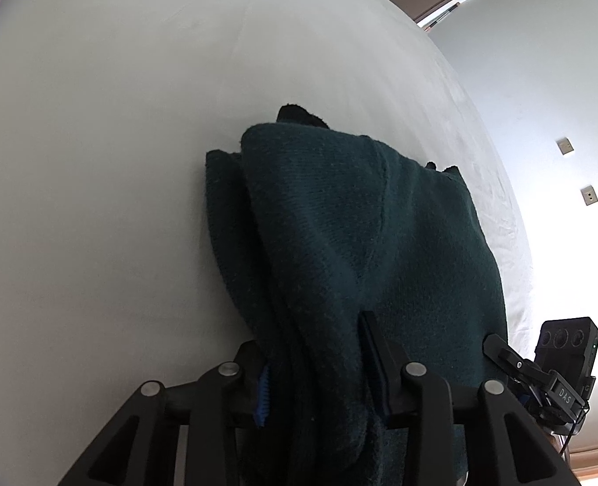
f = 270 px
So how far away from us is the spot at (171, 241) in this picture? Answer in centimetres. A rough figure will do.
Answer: 11 cm from the camera.
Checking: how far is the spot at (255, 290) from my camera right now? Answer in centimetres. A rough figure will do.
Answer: Roughly 10 cm from the viewpoint.
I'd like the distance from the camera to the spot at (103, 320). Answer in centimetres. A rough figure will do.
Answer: About 9 cm from the camera.
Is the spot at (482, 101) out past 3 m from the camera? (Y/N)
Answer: N.
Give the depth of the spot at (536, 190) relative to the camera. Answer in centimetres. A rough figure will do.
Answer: It's roughly 104 cm from the lens.
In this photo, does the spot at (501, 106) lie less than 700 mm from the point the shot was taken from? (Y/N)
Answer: N.
